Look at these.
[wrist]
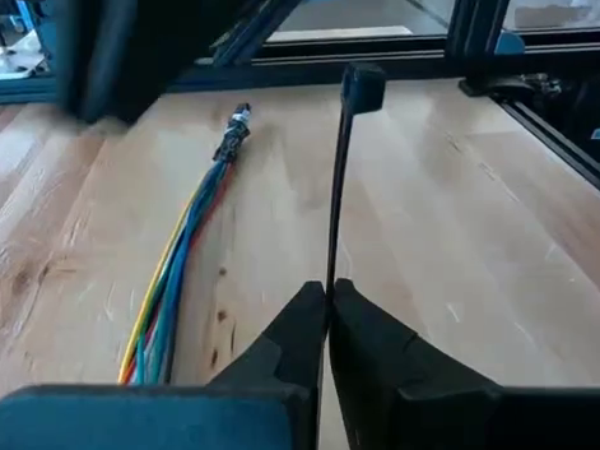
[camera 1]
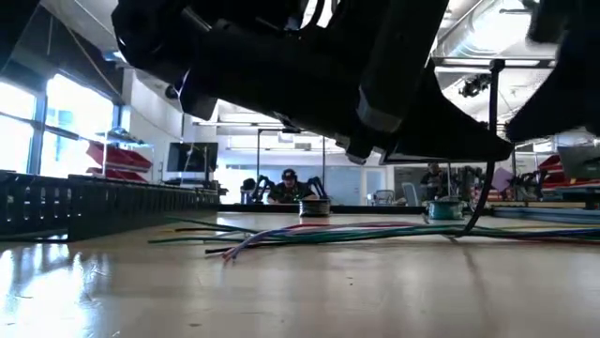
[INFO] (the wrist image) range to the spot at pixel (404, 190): 25 cm
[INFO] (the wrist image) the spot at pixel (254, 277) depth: 20 cm
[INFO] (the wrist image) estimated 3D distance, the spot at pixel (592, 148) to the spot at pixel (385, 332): 48 cm
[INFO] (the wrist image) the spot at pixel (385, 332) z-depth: 8 cm
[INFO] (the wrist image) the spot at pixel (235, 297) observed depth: 19 cm
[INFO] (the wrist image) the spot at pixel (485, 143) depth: 30 cm
